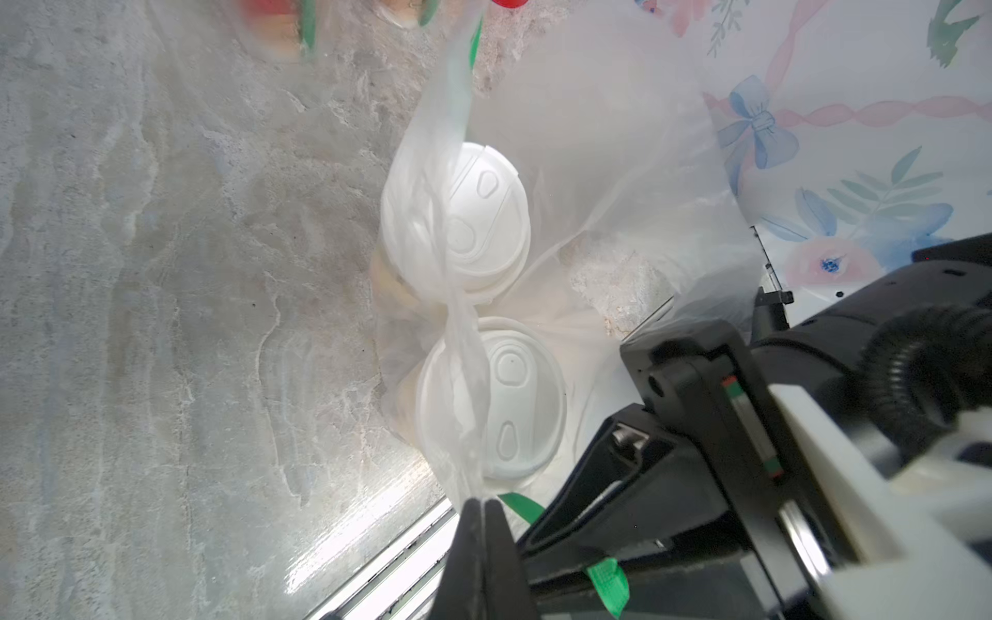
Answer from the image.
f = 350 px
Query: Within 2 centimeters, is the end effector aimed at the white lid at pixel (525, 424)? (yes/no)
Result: no
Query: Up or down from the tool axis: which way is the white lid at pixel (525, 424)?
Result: down
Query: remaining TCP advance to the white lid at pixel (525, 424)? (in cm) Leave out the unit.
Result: 7.4
